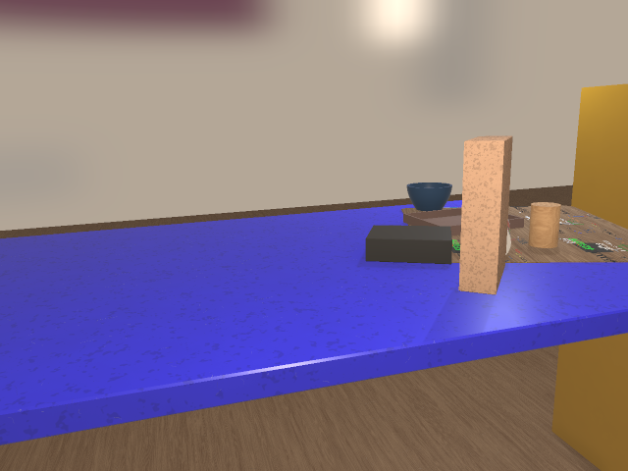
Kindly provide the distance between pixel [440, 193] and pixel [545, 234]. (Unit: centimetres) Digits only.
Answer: 33.3
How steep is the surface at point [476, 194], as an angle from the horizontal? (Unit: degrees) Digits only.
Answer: 90
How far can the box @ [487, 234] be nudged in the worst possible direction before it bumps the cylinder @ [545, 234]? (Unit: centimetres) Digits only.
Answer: 12.2
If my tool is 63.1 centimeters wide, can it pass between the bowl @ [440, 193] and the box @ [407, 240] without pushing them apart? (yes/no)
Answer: no
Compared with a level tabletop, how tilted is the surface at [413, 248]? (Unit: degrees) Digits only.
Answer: 90
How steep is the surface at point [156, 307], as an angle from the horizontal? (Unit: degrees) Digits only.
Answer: 0
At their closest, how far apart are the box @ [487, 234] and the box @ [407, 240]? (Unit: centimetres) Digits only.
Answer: 2.8
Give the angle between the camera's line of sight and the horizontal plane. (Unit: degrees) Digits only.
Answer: 13
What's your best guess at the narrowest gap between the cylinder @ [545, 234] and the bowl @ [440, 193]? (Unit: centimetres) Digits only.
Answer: 29.2
